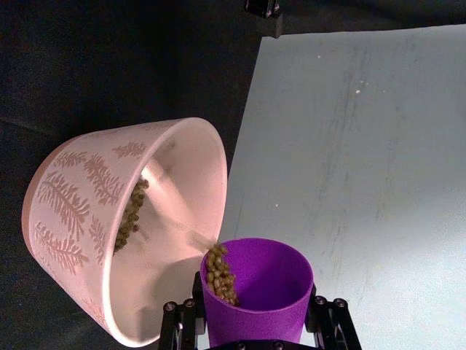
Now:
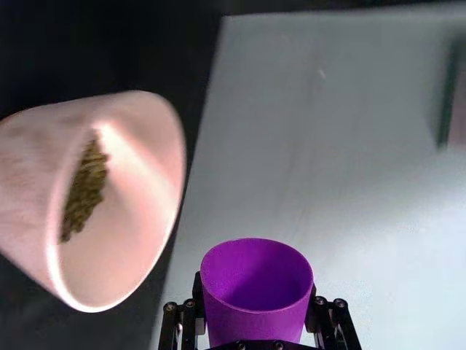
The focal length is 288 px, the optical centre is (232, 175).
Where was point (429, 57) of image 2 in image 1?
out of view
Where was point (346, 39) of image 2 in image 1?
[382, 56]
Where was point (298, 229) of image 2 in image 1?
[332, 252]
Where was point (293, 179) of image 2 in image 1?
[327, 199]
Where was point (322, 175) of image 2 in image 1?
[358, 196]
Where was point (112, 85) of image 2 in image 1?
[156, 109]
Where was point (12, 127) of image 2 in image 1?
[67, 154]
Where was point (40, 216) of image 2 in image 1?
[95, 249]
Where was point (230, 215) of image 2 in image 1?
[261, 235]
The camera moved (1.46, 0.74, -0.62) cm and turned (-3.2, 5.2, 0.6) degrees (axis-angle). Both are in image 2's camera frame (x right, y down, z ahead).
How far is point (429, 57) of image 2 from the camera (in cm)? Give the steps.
Match in image 1: out of view, so can't triangulate
Depth: about 69.3 cm
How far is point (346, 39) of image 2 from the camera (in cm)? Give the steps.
Match in image 1: (382, 56)
Lens distortion: small
With the camera's turn undone = (382, 56) rotated by (3.2, -5.2, -0.6) degrees = (352, 41)
Shift in x = 352 - 346 = 6 px, too small to triangulate
Depth: about 73.3 cm
